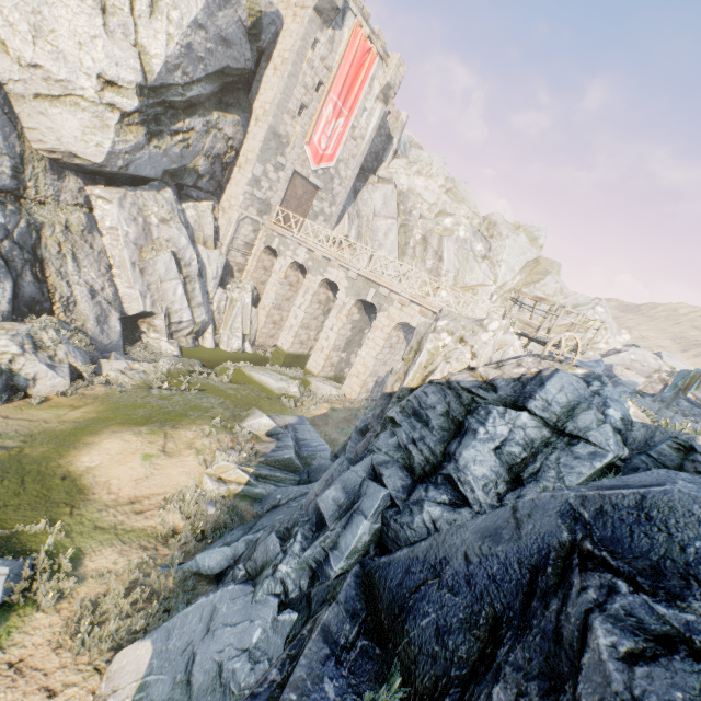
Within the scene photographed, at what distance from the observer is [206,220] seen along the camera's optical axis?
22156 millimetres

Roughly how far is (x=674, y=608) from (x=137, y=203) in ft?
73.3

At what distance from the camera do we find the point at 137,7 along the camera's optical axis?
48.9 ft

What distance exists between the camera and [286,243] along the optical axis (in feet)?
77.4

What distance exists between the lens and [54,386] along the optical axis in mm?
12250

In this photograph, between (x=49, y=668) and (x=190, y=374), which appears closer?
(x=49, y=668)

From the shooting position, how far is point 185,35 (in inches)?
636

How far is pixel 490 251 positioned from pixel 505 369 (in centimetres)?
3393

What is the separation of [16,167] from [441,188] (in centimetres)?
3350

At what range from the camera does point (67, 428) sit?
10.9 m

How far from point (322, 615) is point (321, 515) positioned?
2.46 metres

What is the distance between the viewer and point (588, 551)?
9.98ft

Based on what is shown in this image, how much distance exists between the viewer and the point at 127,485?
9461 mm

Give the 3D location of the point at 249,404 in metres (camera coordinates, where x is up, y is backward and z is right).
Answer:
(-2.40, -15.49, -4.48)

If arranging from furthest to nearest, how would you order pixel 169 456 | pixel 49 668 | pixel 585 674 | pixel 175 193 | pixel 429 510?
pixel 175 193 → pixel 169 456 → pixel 49 668 → pixel 429 510 → pixel 585 674

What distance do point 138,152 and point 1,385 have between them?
12.1m

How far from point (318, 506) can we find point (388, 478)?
1.73 metres

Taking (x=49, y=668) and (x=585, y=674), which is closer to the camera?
(x=585, y=674)

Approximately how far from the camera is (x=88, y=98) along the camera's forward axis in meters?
14.9

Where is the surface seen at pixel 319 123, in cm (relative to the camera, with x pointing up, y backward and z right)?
(1541, -2377, -212)

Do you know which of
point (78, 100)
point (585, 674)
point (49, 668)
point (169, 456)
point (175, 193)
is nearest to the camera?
point (585, 674)

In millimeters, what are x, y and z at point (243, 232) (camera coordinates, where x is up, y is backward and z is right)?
(8010, -23844, -7265)
